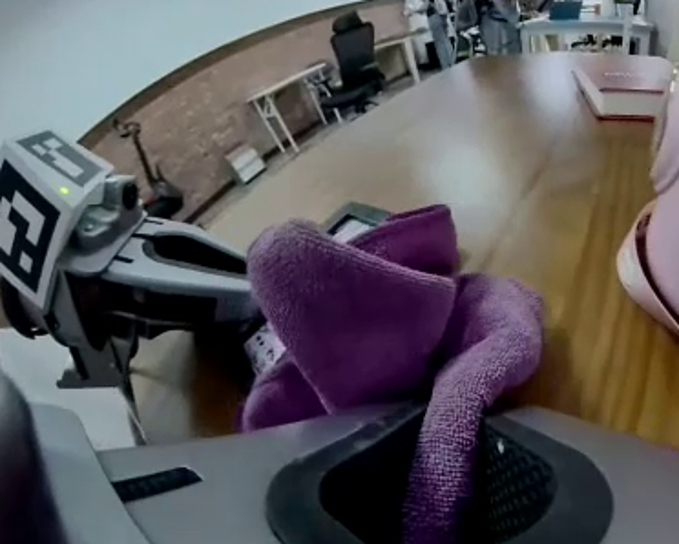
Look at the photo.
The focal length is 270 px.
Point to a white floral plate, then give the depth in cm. This photo doesn't show any white floral plate.
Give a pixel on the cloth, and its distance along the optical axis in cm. (389, 327), 10 cm
